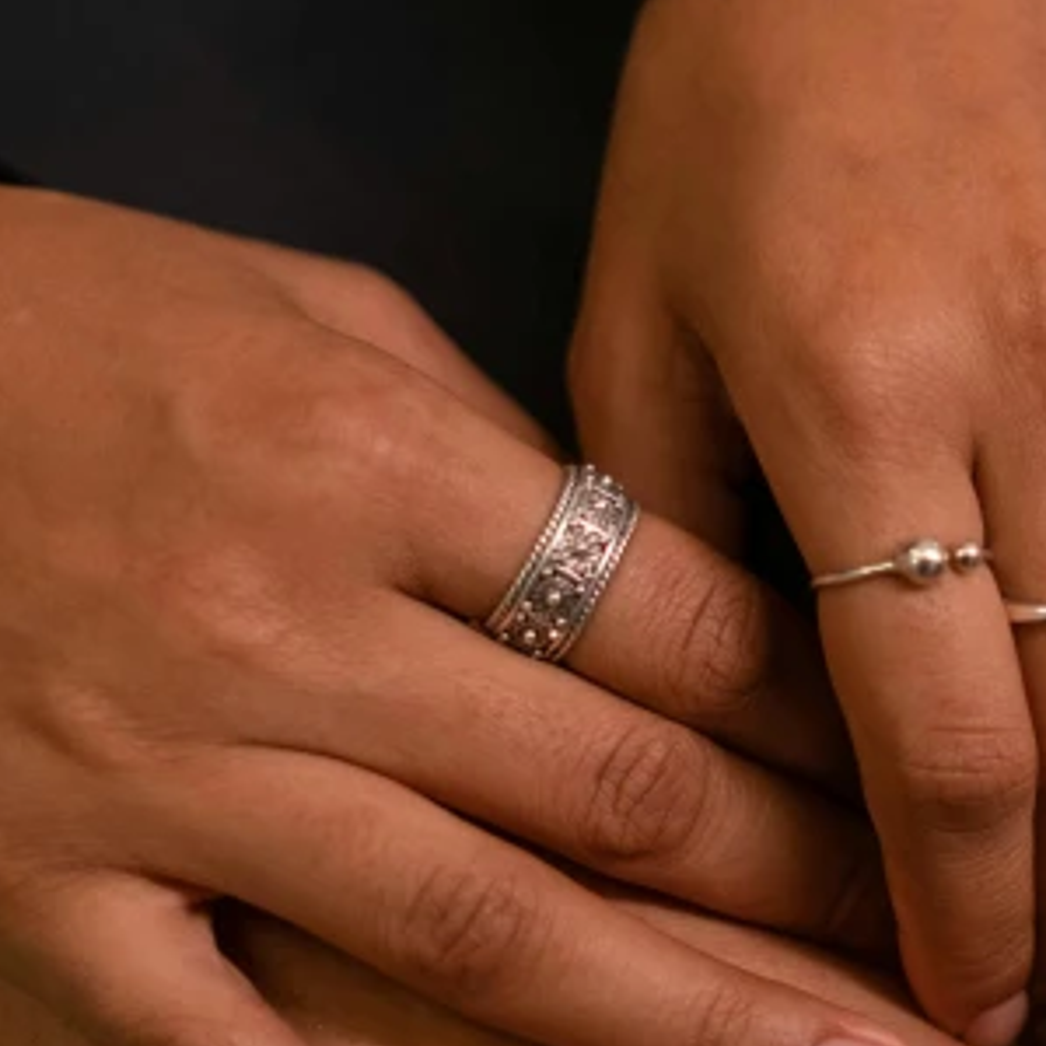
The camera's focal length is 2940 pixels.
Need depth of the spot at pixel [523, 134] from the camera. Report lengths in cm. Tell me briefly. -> Close to 33.7 cm.
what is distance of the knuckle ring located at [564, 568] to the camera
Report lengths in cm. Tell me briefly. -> It's 28.4 cm away.
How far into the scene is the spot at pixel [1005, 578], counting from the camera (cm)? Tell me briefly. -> I'd estimate 28.4 cm.
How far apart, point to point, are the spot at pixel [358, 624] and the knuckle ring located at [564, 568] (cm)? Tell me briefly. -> That's roughly 2.0 cm.
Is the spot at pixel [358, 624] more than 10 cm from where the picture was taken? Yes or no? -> yes
